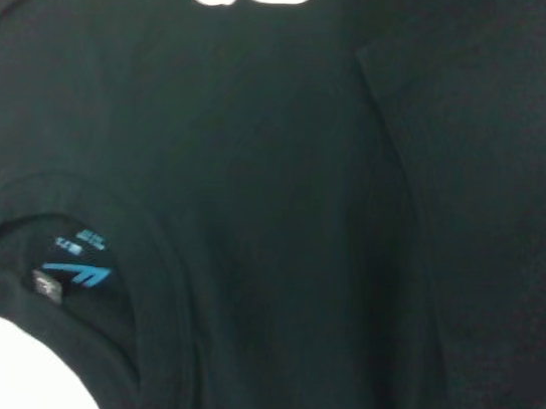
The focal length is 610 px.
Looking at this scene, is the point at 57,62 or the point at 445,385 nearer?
the point at 445,385

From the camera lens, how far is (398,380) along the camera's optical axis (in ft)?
0.711

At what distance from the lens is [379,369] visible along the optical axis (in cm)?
22.1

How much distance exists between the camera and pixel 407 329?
0.218 metres

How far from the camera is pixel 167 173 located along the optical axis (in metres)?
0.283

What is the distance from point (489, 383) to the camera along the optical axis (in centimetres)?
20.2

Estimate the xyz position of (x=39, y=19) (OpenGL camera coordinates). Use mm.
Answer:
(-132, 105, -349)

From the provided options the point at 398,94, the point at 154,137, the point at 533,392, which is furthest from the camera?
the point at 154,137

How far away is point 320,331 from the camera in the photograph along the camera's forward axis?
0.233 meters

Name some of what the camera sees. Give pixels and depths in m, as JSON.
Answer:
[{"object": "collar label", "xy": [75, 273], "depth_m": 0.302}]

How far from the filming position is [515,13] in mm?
217

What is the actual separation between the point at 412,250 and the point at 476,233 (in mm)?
23

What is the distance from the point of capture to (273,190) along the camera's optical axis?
25.4 centimetres

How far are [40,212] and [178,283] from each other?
10.1cm

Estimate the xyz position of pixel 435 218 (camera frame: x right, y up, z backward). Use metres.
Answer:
(0.058, -0.005, -0.219)

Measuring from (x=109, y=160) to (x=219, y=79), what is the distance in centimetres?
7.1

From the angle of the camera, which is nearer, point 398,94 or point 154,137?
point 398,94

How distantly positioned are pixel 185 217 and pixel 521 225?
0.140 m
